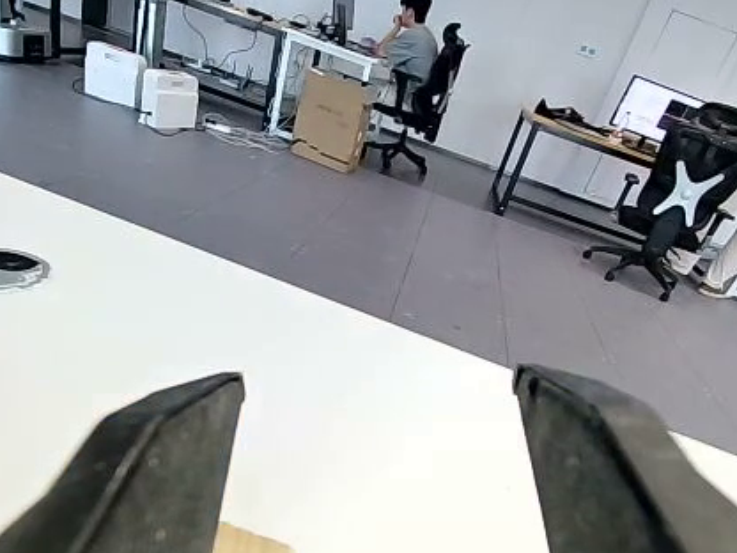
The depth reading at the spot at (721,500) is 0.058 m.
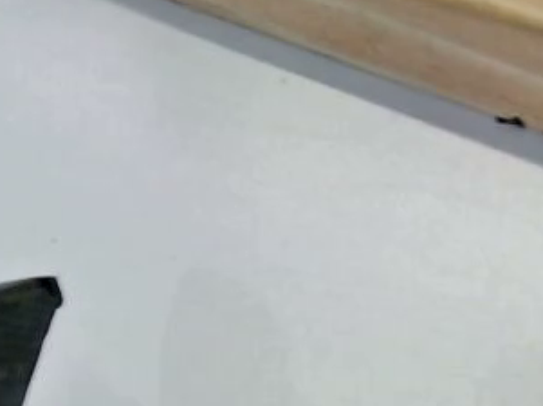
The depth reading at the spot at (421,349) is 0.108 m.
